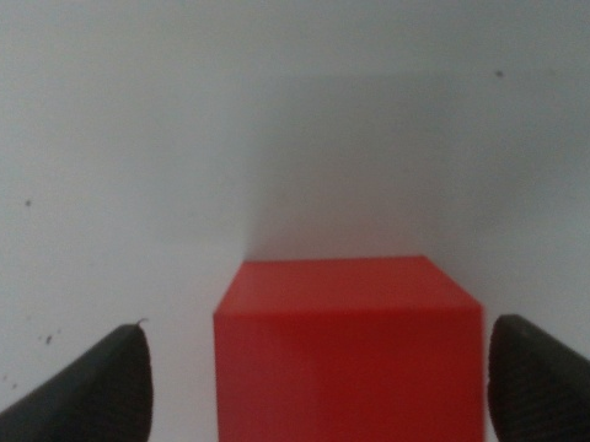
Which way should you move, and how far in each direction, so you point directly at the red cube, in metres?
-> 0.004 m right, 0.013 m up
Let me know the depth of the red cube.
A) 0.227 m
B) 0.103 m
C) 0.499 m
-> B)
